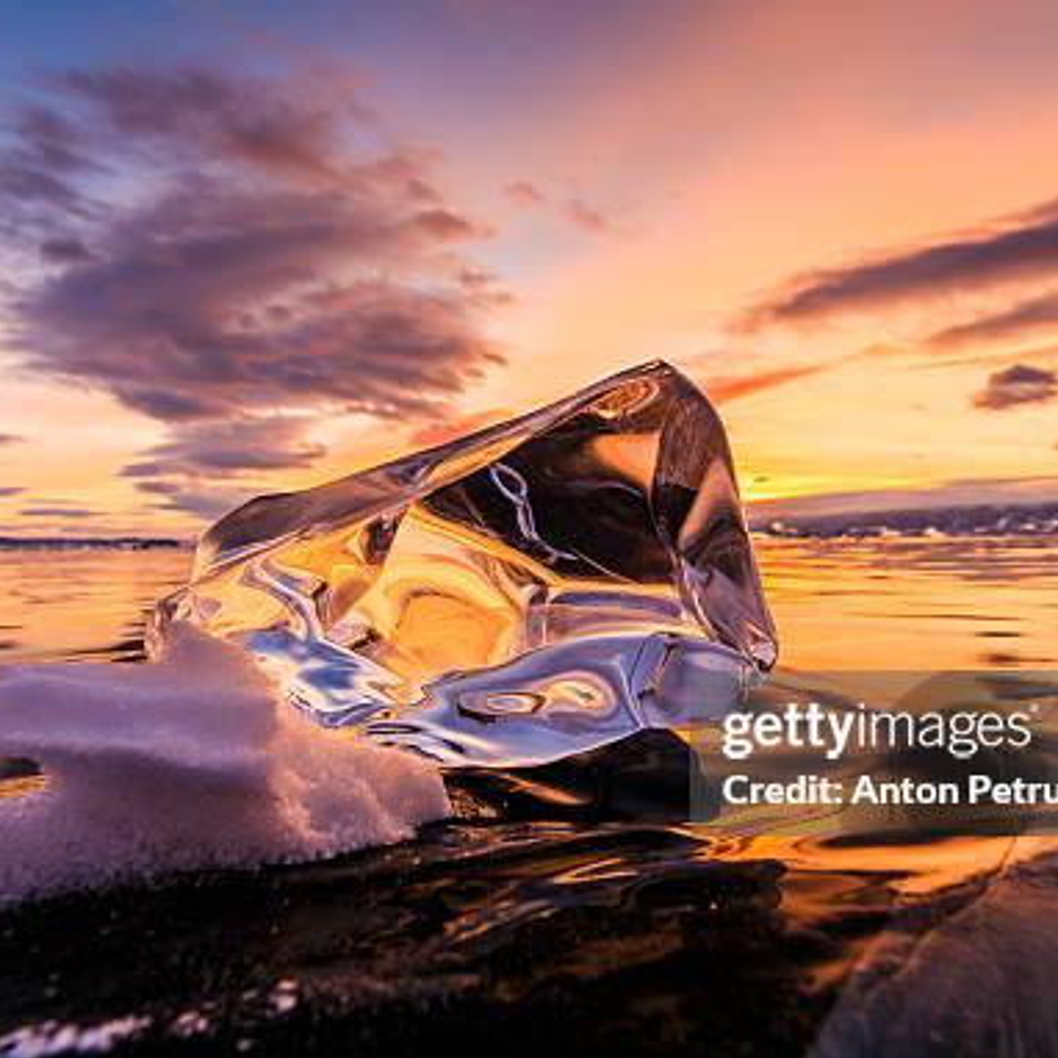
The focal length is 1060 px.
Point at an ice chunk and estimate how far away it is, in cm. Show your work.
Position in the image: (505, 580)
Edges: (150, 630), (749, 547)
Size in pixels = √((749 - 150)² + (630 - 547)²) = 605 px
Actual size ≈ 35.0 cm
Depth = focal length · actual size / size in pixels = 1060 · 35.0 / 605 = 61.3 cm
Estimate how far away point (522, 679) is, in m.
0.573
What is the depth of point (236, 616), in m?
0.659
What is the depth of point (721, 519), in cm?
68.1
